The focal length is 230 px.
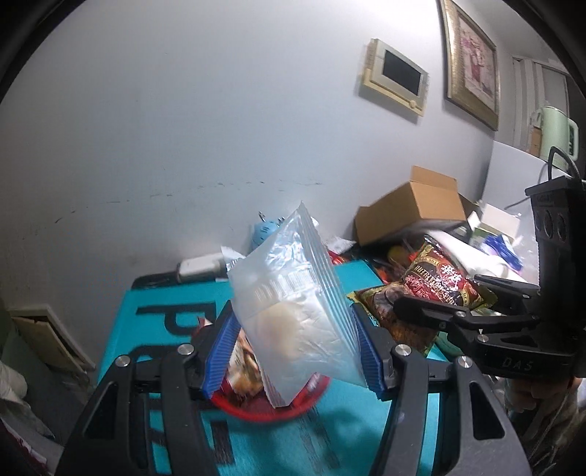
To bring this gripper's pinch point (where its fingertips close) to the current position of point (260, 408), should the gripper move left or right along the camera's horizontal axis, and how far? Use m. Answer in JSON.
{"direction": "left", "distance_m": 0.036}

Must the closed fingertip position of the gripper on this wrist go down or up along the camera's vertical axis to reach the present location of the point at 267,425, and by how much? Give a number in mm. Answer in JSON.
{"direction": "down", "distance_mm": 199}

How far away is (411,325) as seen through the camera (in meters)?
0.13

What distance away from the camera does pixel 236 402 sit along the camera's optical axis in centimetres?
22.3

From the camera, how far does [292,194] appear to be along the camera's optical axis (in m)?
0.53

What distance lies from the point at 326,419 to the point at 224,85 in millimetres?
599

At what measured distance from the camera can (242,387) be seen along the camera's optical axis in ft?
0.76

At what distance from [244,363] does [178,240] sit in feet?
1.17

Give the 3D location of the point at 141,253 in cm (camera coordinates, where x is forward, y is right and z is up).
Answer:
(46.2, -36.7, -1.4)

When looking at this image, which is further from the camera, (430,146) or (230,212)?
(430,146)

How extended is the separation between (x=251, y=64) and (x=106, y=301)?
717mm

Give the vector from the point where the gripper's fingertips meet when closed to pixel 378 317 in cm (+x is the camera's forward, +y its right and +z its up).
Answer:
(2.3, 6.5, -1.7)

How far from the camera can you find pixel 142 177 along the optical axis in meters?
0.39

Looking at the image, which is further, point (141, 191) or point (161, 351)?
point (141, 191)

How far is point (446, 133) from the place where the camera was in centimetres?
58.5

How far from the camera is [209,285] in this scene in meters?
0.46

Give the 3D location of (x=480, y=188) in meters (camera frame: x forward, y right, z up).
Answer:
(0.814, 0.958, 0.303)

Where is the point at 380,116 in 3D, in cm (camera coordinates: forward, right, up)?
(49.3, 23.5, 35.0)

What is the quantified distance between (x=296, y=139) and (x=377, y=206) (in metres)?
0.25

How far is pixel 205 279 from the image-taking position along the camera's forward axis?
0.47 m

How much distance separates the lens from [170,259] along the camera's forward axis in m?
0.50

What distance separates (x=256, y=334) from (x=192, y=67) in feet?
1.60

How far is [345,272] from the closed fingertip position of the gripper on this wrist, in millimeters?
407

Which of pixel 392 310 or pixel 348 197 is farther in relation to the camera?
pixel 348 197

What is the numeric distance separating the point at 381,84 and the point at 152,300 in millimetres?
728

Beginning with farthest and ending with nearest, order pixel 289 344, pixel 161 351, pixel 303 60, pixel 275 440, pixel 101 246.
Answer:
1. pixel 101 246
2. pixel 303 60
3. pixel 161 351
4. pixel 275 440
5. pixel 289 344

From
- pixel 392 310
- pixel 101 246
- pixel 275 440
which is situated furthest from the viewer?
pixel 101 246
